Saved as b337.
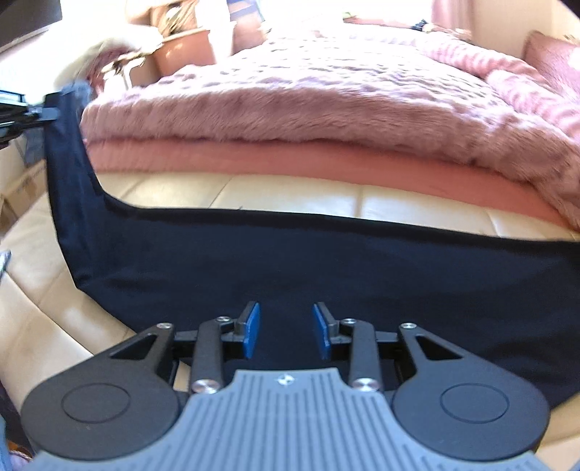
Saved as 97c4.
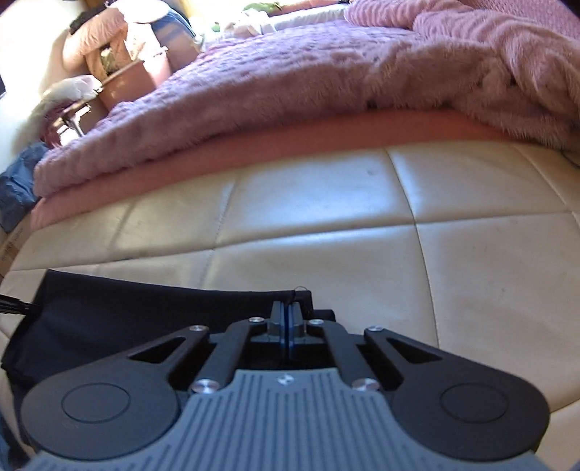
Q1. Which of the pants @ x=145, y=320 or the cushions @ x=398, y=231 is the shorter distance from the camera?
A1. the pants

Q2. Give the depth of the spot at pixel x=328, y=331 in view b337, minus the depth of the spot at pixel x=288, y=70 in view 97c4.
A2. -10.3 inches

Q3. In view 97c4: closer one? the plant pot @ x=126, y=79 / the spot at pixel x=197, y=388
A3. the spot at pixel x=197, y=388

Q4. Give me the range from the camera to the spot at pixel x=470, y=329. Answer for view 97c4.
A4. 5.7 inches

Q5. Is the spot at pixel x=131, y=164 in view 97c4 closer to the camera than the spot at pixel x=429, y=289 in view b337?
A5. no

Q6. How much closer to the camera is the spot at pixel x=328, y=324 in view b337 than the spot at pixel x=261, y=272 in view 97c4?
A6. 5.0 inches

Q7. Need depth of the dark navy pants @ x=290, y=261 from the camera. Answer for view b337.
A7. 10.9 inches

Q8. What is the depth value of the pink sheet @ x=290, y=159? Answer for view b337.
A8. 16.6 inches

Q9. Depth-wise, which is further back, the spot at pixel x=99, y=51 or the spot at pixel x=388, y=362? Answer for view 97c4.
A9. the spot at pixel x=99, y=51

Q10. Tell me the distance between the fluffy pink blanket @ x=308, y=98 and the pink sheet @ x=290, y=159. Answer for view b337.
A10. 4.4 inches

